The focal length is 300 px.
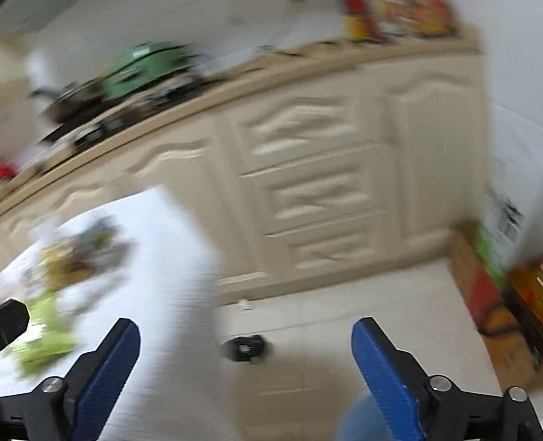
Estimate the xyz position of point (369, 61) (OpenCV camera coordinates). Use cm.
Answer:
(25.8, -40.8, 67.9)

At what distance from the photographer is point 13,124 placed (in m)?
1.236

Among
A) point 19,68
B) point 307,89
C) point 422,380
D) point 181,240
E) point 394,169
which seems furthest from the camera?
point 19,68

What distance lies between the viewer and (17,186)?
48.99 inches

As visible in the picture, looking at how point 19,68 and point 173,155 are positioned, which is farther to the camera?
point 19,68

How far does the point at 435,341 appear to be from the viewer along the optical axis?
31.21 inches

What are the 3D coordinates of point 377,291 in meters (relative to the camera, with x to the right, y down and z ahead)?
(0.386, 0.250, 1.031)

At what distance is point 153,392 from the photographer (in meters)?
0.164

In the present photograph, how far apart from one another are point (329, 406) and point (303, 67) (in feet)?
2.982

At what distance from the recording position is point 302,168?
0.857 m

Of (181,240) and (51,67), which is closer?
(181,240)

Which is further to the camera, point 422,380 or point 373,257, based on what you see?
point 373,257

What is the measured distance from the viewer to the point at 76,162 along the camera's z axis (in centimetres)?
83.2

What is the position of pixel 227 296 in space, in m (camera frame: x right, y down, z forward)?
(-0.172, 0.295, 1.156)

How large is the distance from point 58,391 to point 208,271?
0.207 metres

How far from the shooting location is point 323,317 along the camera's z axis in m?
1.006

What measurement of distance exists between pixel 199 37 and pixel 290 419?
1.445 m

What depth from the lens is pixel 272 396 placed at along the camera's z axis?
0.808 m

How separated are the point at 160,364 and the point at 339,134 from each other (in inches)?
29.48

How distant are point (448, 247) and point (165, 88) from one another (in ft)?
3.665

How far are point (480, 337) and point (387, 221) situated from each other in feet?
1.630

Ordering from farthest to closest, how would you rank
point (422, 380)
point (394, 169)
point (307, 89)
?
point (394, 169), point (307, 89), point (422, 380)

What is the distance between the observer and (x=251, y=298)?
115.6 cm
